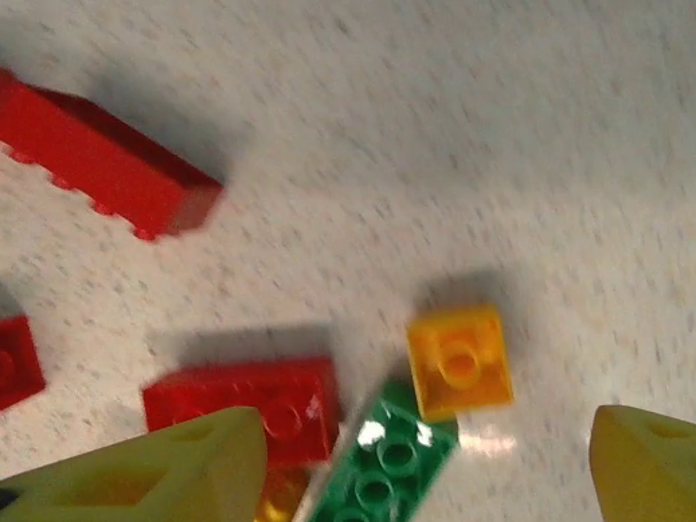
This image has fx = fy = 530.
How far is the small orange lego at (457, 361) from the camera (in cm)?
17.9
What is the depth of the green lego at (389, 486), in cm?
18.8
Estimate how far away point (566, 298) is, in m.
0.192
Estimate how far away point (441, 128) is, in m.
0.189
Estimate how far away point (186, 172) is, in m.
0.181
